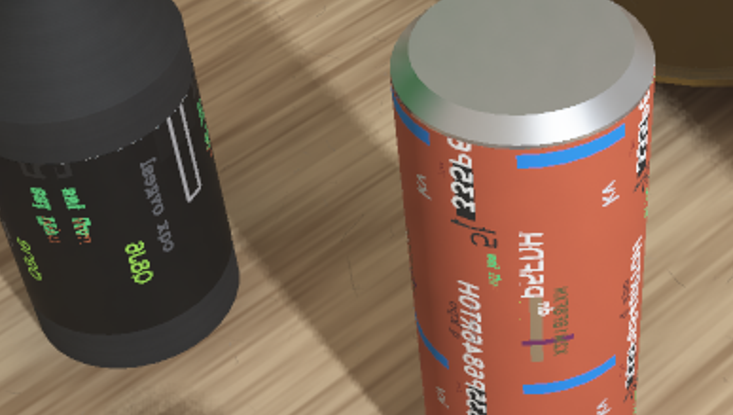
Tell me the distance from the viewpoint to the bottle at (89, 133). In cm, please. Just the number.

34.0

The point at (627, 40) is how far from the camera, in cm? Just the number.

27.3

How far back from the lens is the can at (527, 237), in cm? Just the number.

27.7

Camera distance of the point at (298, 29), in cm? Just the number.

51.1

Find the distance between the bottle at (89, 133) and the point at (493, 169). In cm, please. Just the number.

12.0

Of the point at (637, 8) and the point at (493, 169), which is a longer way from the camera?

point at (637, 8)

Please tell me the depth of the point at (423, 126) as seen from the camera. In cm, please. Just the number.

26.9

the camera and the point at (591, 326) more than 50 cm apart?

no

